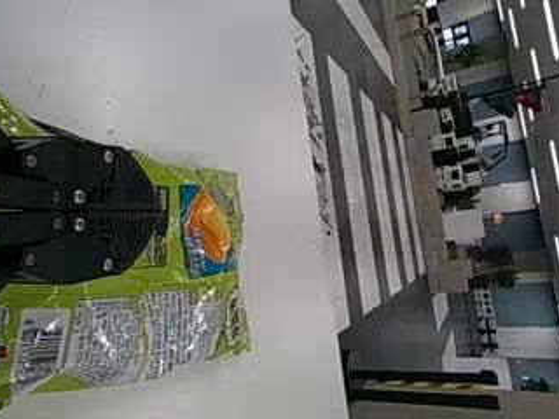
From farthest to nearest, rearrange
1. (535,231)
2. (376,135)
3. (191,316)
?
(535,231), (376,135), (191,316)

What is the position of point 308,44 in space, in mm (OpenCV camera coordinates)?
(222, -1282, 2933)

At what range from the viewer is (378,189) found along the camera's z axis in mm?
4111

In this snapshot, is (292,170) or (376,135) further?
(376,135)

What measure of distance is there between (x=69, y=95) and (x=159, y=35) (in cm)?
13.0

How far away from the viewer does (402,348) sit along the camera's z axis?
3.99 metres

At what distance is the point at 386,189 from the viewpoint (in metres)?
4.51

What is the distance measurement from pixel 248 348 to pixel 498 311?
47.490 ft

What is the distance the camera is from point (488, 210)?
1262.0cm

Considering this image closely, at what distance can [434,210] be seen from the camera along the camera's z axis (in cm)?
706.9

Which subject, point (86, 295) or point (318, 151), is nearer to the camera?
point (86, 295)

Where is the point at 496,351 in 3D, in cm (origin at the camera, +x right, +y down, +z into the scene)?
(708.0, 464.2, 1240.1)

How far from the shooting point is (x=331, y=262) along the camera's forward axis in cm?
262.0

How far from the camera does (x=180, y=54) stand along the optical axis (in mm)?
375

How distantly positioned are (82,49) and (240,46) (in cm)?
24.3

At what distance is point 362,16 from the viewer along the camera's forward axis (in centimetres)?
487.5

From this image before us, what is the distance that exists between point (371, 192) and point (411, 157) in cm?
303.2
